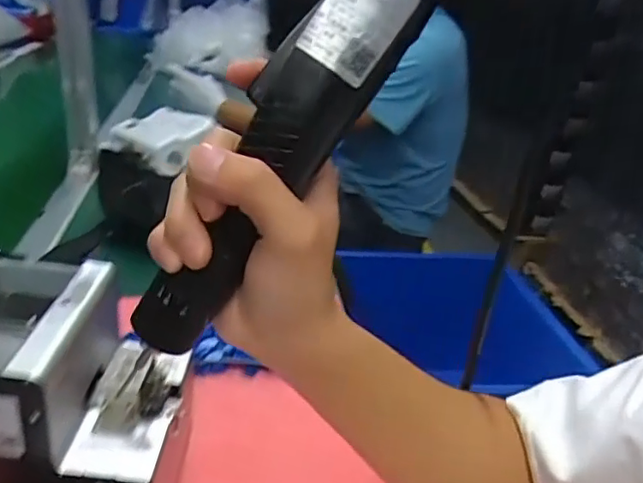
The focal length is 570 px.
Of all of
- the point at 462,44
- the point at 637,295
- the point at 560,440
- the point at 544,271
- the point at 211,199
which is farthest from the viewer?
the point at 544,271

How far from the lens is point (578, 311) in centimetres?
223.8

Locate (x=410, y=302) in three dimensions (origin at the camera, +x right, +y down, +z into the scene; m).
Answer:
(0.191, 0.132, 1.251)

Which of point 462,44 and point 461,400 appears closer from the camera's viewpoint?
point 461,400

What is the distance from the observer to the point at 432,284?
4.012ft

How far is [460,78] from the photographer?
1.154 meters

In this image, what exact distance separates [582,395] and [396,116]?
3.004 feet

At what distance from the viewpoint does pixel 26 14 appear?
2471 mm

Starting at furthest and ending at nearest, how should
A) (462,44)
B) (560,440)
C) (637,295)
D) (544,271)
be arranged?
(544,271) → (637,295) → (462,44) → (560,440)

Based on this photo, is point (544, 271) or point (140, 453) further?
point (544, 271)

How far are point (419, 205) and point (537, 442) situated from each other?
1.102 metres

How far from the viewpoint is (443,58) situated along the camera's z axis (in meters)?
1.087

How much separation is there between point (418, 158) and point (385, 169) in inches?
2.97

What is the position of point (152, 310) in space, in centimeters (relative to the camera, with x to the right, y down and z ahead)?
(-7.9, 3.2, 26.0)

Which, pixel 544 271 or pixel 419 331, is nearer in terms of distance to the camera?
pixel 419 331

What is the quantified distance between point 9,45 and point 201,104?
3.587 ft

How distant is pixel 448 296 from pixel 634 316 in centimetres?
88.5

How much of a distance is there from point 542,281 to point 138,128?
1759 mm

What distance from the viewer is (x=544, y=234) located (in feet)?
7.319

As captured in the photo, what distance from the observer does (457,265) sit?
3.939ft

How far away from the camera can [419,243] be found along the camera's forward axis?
143.6 centimetres

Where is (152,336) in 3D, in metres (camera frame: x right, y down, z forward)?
(-0.079, 0.045, 0.262)

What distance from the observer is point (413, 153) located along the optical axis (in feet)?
4.248
